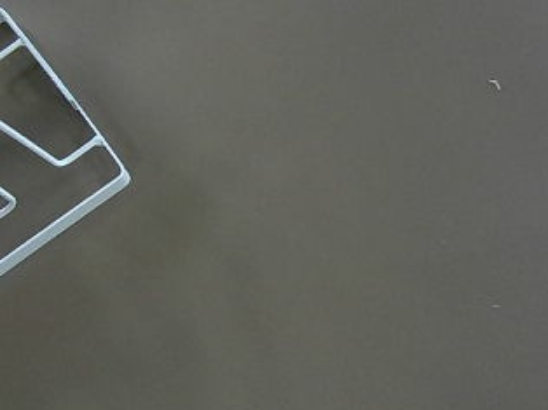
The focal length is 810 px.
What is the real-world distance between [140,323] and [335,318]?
0.103 meters

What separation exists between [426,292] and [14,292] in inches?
8.62

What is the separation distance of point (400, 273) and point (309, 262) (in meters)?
0.048

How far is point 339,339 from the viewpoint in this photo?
419 millimetres

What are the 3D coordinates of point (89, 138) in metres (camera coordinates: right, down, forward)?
(-0.103, -0.037, 0.457)

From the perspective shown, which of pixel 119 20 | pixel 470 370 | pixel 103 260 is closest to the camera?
pixel 470 370

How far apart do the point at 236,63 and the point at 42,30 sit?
0.117 m

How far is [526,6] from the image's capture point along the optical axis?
464 millimetres

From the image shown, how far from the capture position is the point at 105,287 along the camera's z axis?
17.08 inches

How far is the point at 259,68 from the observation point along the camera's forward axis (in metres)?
0.463

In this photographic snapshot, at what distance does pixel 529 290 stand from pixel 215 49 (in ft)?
0.718

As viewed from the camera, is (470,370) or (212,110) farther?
(212,110)

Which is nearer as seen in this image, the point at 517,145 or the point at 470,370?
the point at 470,370

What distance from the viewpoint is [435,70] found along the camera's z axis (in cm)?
45.6

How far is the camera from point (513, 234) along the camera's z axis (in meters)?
0.428

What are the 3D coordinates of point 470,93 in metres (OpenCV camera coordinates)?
(0.109, -0.062, 0.451)

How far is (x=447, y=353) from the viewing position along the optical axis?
0.413m

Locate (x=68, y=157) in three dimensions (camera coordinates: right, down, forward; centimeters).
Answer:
(-11.3, -2.6, 44.9)

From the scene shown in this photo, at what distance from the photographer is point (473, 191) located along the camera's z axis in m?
0.436

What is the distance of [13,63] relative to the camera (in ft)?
1.550

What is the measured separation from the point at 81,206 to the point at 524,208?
0.780 ft

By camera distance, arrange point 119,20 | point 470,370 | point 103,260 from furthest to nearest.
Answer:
1. point 119,20
2. point 103,260
3. point 470,370

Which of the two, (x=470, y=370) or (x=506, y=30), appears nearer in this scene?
(x=470, y=370)
